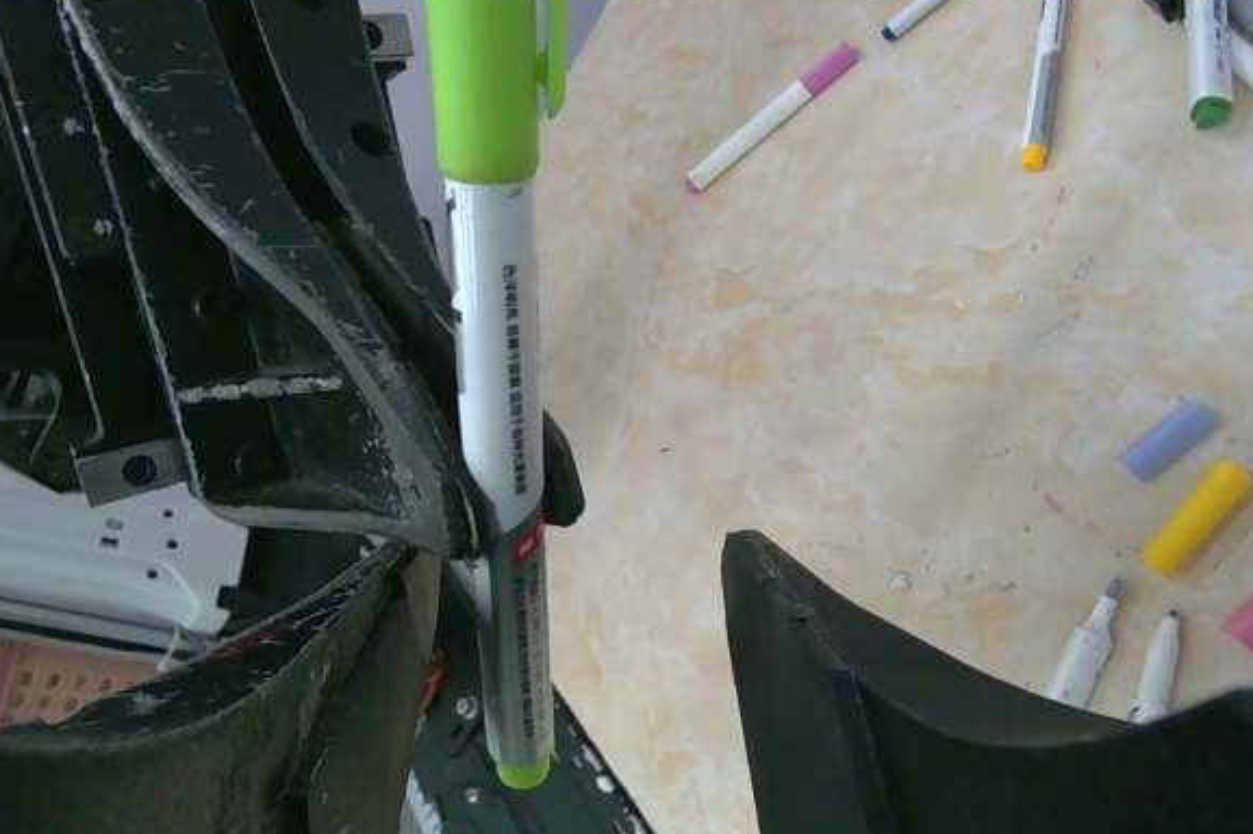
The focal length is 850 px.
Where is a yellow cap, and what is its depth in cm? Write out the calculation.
Location: (1225, 485)
Endpoints: (1153, 571), (1241, 466)
Size in pixels = √((1241 − 1153)² + (571 − 466)²) = 137 px
Real size ≈ 4.2 cm
Distance = focal length × real size / size in pixels = 850 × 4.2 / 137 = 26.1 cm
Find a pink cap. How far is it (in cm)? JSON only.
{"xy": [839, 61], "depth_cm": 47.2}
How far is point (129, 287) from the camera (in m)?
0.162
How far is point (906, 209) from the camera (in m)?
0.413
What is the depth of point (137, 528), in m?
0.446
